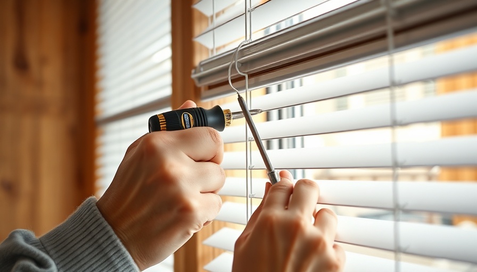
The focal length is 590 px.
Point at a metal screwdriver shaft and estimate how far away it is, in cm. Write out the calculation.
Pixel: (257, 141)
Edge pixels: (237, 92), (276, 183)
Span in the image = sqrt((276 - 237)^2 + (183 - 92)^2) = 99 px
Actual span: about 12.3 cm
Depth = focal length * actual span / span in the image = 590 * 12.3 / 99 = 73.3 cm
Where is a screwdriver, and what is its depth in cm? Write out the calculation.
Pixel: (196, 119)
Edge pixels: (149, 122), (262, 110)
Span in the image = sqrt((262 - 149)^2 + (122 - 110)^2) = 114 px
Actual span: about 15.3 cm
Depth = focal length * actual span / span in the image = 590 * 15.3 / 114 = 79.2 cm
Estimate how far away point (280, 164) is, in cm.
81.8
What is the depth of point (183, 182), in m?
0.75
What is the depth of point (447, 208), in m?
0.63
